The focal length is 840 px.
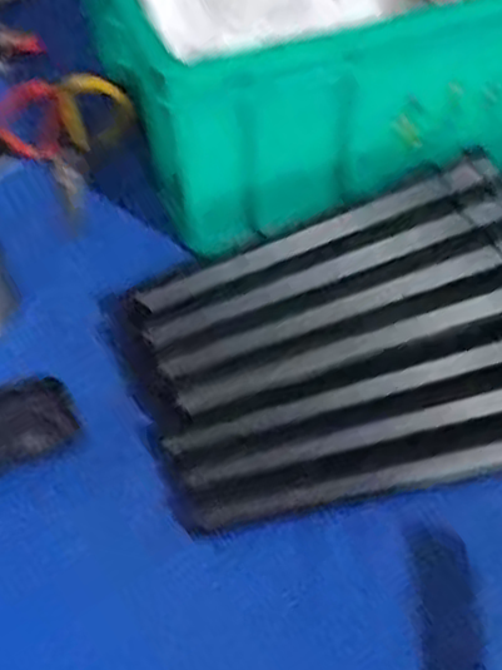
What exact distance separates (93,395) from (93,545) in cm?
8.9

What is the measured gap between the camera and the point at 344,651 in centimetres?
40.8

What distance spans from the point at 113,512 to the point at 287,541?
0.318 ft

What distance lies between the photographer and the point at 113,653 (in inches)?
16.45

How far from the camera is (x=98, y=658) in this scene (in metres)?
0.417

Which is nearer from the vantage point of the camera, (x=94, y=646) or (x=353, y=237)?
(x=94, y=646)

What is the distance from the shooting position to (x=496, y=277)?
501 mm

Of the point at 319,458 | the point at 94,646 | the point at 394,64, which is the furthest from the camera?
the point at 394,64

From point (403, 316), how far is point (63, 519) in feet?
0.744

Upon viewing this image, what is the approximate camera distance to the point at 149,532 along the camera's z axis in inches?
17.77

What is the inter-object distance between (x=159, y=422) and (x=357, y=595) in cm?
14.6

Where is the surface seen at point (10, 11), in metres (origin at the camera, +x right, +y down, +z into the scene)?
(-0.220, -0.293, 0.820)

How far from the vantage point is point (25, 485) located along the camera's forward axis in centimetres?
46.7

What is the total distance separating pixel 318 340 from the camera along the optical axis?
19.42 inches

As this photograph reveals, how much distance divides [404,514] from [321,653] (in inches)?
3.47

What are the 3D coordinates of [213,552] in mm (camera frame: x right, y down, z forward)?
(-20, 118, 445)

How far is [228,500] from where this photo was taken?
457 millimetres

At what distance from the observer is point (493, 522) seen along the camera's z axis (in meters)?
0.440

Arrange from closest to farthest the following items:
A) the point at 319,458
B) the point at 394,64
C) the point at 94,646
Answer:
the point at 94,646 < the point at 319,458 < the point at 394,64

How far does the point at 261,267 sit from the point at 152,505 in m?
0.164

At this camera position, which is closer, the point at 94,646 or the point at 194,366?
the point at 94,646

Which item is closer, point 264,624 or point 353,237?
point 264,624

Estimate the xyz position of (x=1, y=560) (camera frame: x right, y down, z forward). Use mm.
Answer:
(-134, 121, 446)
